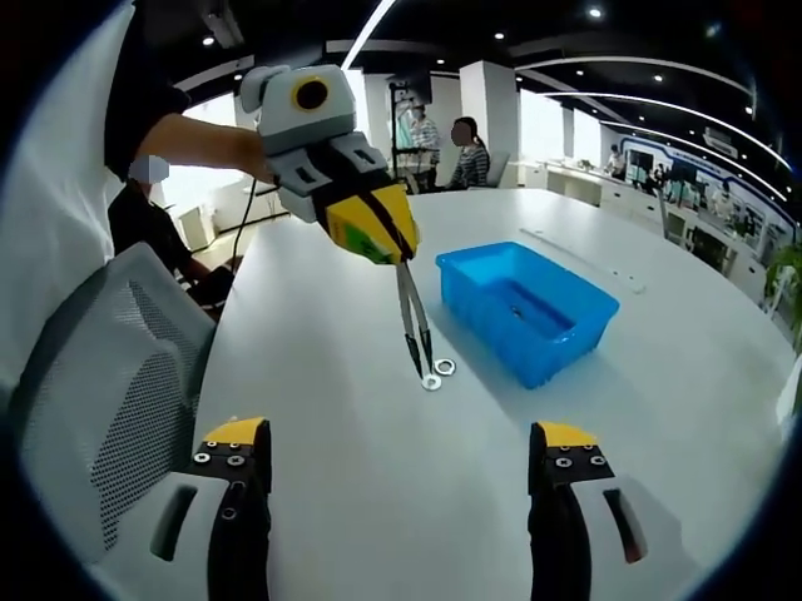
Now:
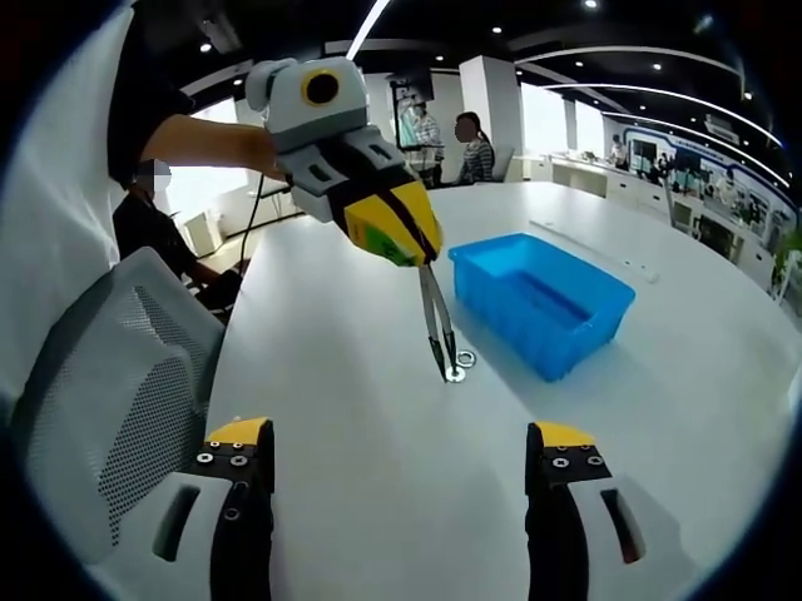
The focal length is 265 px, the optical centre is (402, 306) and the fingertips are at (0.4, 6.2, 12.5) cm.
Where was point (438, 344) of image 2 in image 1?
[414, 341]
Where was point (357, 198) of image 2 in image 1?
[339, 199]
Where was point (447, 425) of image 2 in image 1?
[427, 429]
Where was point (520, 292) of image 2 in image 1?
[505, 300]
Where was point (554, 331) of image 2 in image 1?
[536, 339]
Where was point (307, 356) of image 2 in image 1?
[295, 355]
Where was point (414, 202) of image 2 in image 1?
[393, 203]
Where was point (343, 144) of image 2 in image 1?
[330, 148]
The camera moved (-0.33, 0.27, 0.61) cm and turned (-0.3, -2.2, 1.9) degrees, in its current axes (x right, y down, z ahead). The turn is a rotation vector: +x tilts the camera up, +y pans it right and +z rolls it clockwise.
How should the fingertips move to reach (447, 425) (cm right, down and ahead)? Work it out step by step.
Match in image 1: (427, 429)
Lens distortion: small
Without the rotation = (427, 429) rotated by (0.3, 2.2, -1.9) degrees = (441, 427)
Parallax in x = 441 - 447 = -6 px, too small to triangulate
Depth ≈ 16.4 cm
Right of the camera ≈ 3.0 cm
Down from the camera ≈ 8.0 cm
From the fingertips = (right, down, depth) - fingertips = (3.0, 8.0, 16.4) - (0.4, 6.2, 12.5) = (2.6, 1.8, 3.9) cm
Is that point where the fingertips would close? no
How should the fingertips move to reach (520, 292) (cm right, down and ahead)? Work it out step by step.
Match in image 1: (505, 300)
Lens distortion: small
Without the rotation = (505, 300) rotated by (0.3, 2.2, -1.9) degrees = (517, 295)
Parallax in x = 517 - 520 = -3 px, too small to triangulate
Depth ≈ 28.3 cm
Right of the camera ≈ 13.5 cm
Down from the camera ≈ -1.6 cm
From the fingertips = (right, down, depth) - fingertips = (13.5, -1.6, 28.3) - (0.4, 6.2, 12.5) = (13.1, -7.8, 15.8) cm
Is that point where the fingertips would close? no
